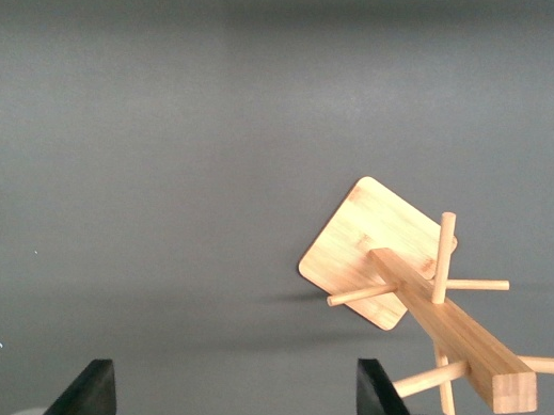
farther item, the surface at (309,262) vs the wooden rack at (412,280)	surface at (309,262)
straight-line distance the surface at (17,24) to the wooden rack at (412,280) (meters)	0.59
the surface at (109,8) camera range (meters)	0.54
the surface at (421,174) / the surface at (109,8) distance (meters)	0.47
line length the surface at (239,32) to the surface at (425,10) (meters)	0.24
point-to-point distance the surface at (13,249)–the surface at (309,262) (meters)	0.42
